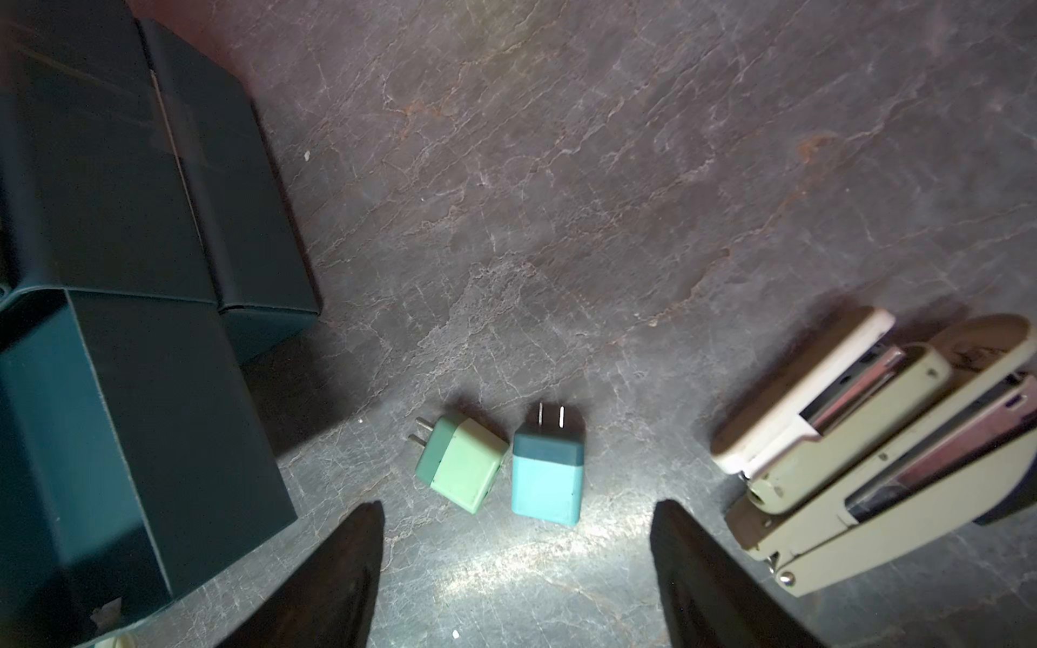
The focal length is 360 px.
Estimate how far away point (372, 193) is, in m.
0.276
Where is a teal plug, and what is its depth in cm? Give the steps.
Location: (545, 455)
Opposite edges: (512, 461), (582, 466)
Size in the image = √((582 − 512)² + (466 − 461)²) = 70 px
True size ≈ 4.0 cm
Distance = focal length × true size ÷ size in the image = 360 × 4.0 ÷ 70 = 20.6 cm
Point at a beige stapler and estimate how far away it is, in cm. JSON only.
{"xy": [815, 543], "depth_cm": 17.3}
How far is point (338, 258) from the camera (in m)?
0.281
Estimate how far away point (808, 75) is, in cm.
20.6
